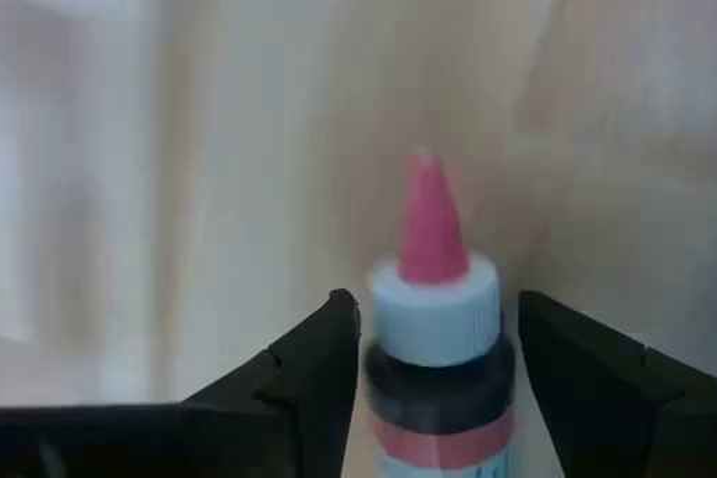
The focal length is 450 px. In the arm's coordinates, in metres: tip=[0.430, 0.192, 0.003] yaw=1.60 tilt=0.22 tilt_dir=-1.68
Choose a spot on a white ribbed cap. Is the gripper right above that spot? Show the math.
White ribbed cap: pixel (437, 319)
Where the gripper would land: (440, 306)
Offset right in the picture ≈ 0.001 m
Offset up in the picture ≈ 0.005 m (measured parallel to the ground, though from here the point appears below the landing spot)
Picture right, in the arm's axes = (cos(yaw), sin(yaw)) = (cos(1.60), sin(1.60)) = (-0.029, 1.000)
Picture up, in the arm's axes = (-sin(yaw), cos(yaw)) = (-1.000, -0.029)
Move = offset right · picture right + offset up · picture up = 0.001 · (-0.029, 1.000) + 0.005 · (-1.000, -0.029) = (-0.005, 0.001) m
Target = tip + move = (0.430, 0.192) + (-0.005, 0.001) = (0.425, 0.193) m
Length of the move = √((-0.005)² + 0.001²) = 0.005 m
Lined up (within 0.02 m)? 0.005 < 0.02, so yes
